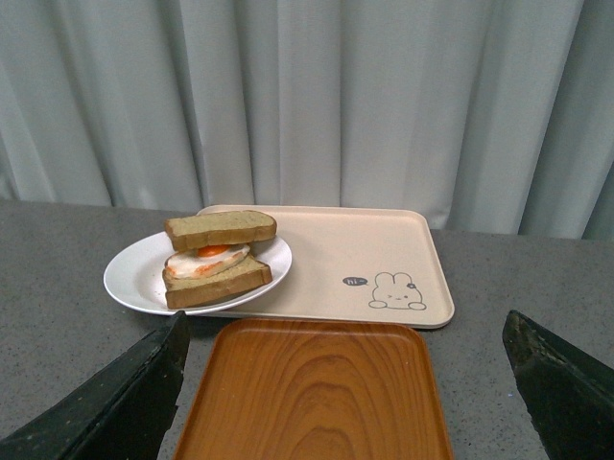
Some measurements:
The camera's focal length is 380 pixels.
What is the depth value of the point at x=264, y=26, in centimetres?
52.5 centimetres.
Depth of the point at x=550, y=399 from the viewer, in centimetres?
8.1 centimetres.
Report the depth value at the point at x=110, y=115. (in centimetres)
62.1 centimetres.
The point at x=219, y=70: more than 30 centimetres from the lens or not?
Yes.
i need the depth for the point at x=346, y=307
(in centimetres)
46.2 centimetres.
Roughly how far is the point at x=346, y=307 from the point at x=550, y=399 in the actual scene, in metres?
0.385 metres.
